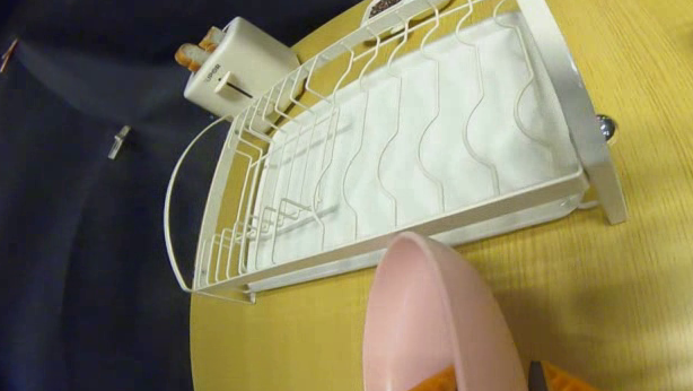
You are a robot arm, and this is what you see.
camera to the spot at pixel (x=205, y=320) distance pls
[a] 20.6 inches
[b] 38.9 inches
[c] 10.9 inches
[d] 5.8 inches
a
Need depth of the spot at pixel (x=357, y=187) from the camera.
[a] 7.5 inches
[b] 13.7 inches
b
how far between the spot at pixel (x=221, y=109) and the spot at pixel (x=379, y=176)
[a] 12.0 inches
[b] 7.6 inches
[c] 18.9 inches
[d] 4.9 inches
a
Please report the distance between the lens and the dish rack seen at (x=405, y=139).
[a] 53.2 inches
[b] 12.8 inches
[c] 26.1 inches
b
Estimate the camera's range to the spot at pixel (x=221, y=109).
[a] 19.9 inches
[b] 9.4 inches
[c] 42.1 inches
a
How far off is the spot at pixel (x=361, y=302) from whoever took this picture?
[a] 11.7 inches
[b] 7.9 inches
a
